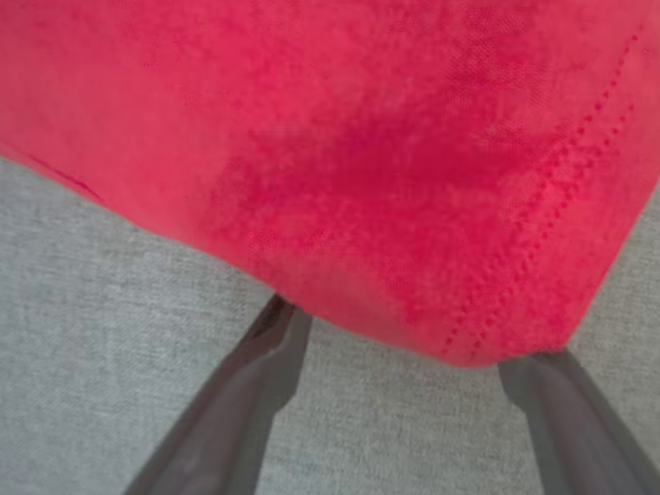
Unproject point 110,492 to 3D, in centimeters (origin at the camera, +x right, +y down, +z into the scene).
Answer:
(-5.8, 6.6, 12.5)

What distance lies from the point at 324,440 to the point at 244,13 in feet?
0.318

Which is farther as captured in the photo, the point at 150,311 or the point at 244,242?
the point at 150,311

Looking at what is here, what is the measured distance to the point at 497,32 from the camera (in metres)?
0.071

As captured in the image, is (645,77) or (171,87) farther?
(171,87)

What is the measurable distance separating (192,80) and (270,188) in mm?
27

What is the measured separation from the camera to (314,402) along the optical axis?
4.17 inches

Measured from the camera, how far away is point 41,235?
0.375 ft

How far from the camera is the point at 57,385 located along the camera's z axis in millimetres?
121

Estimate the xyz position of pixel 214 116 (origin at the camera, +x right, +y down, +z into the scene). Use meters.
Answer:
(-0.023, -0.026, 0.090)

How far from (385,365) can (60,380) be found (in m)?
0.083

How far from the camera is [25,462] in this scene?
0.130m

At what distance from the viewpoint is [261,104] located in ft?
0.286

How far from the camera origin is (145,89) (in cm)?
9.2

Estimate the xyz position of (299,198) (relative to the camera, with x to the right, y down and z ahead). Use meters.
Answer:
(-0.006, -0.010, 0.086)

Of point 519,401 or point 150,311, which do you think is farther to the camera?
point 150,311

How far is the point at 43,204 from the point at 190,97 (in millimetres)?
50

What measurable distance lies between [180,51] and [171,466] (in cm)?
7.4

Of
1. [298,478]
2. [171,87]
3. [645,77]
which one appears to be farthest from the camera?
[298,478]

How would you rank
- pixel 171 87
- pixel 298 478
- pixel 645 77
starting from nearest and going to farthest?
pixel 645 77 → pixel 171 87 → pixel 298 478

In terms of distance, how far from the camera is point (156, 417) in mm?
116

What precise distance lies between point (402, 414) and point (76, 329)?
3.23 inches

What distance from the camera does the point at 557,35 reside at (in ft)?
0.219
